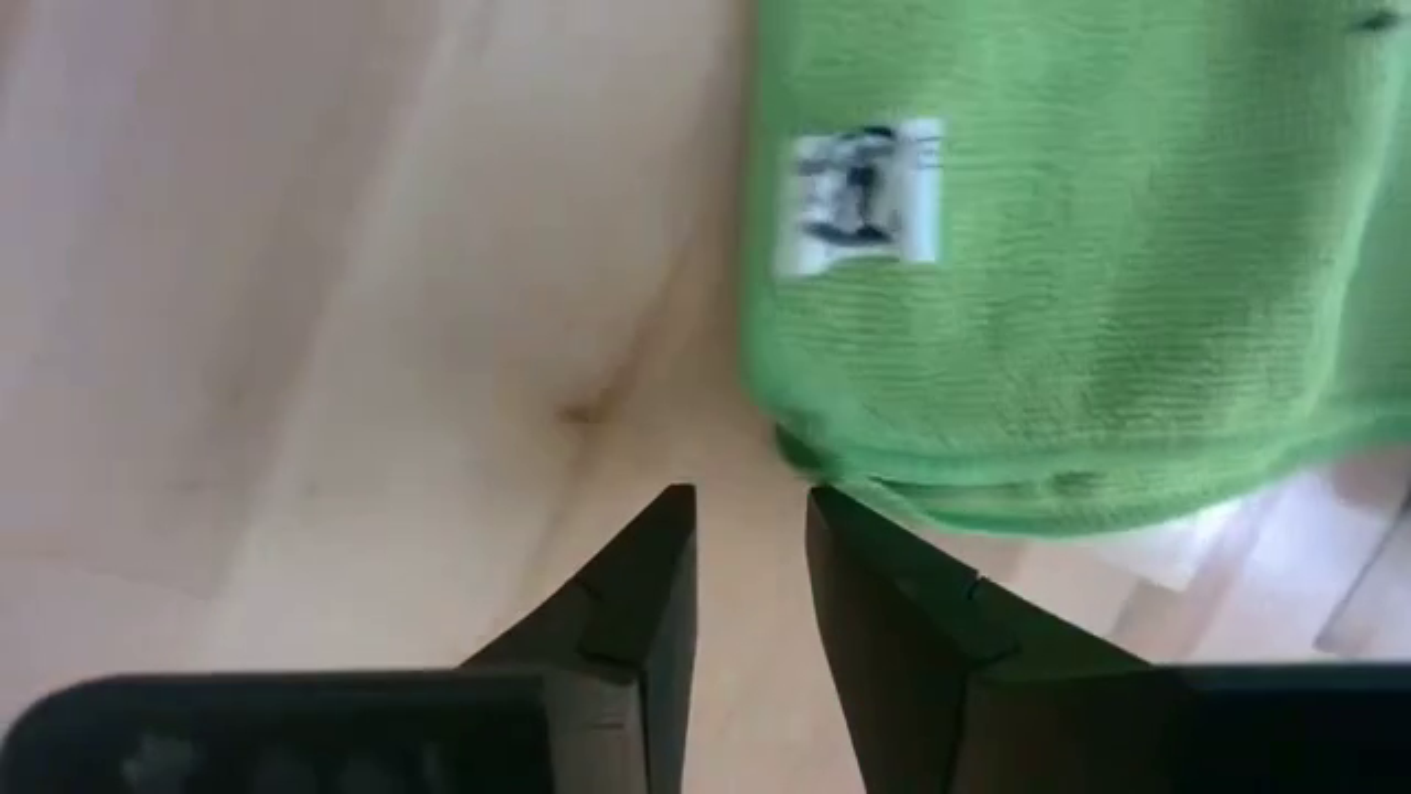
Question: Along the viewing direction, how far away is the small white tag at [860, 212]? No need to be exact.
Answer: Its depth is about 4in.

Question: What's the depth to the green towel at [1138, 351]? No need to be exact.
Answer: Close to 5in.

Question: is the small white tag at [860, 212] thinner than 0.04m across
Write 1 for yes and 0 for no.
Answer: 1

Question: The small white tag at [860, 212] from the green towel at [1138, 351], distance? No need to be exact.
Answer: About 2in, straight-line.

